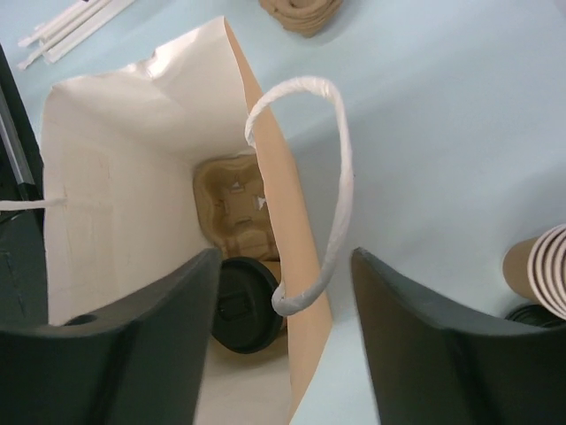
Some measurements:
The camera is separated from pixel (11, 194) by 0.500 m.
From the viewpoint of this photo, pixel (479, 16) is 0.434 m away.
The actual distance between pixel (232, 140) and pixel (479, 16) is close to 0.359 m.
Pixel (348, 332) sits 0.410 m from the camera.
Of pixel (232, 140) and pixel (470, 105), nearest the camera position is pixel (232, 140).
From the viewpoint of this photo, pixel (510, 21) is 0.427 m away.
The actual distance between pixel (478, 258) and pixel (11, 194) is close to 0.637 m.
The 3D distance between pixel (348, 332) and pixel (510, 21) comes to 0.433 m.
